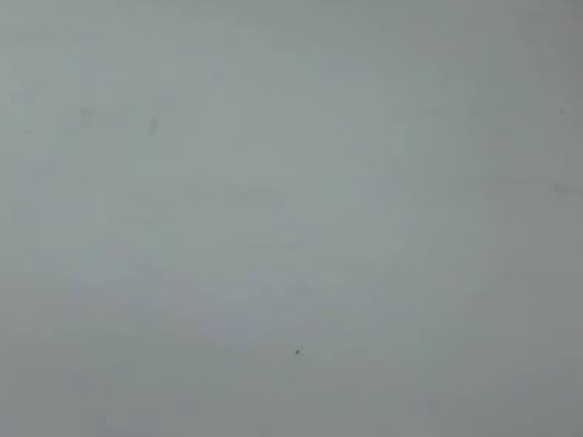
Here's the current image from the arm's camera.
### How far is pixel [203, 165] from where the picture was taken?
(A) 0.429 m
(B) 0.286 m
B

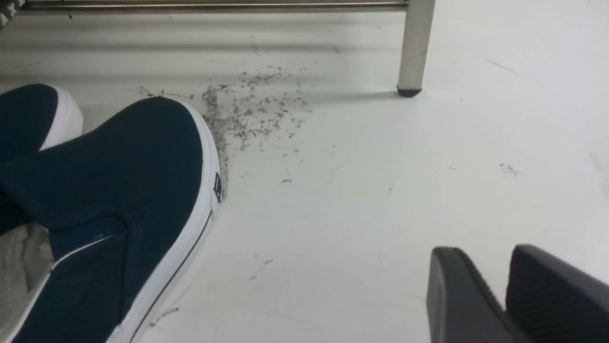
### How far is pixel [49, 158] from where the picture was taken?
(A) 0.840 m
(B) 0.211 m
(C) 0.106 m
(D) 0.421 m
B

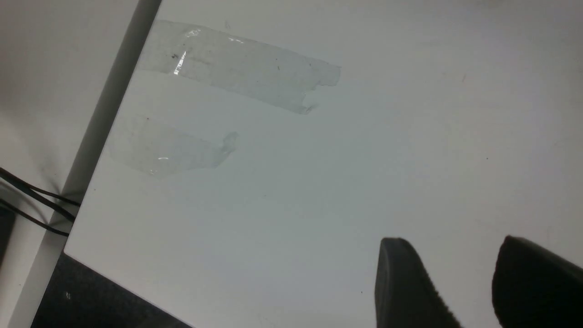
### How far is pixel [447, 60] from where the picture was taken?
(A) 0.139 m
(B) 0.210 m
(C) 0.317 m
C

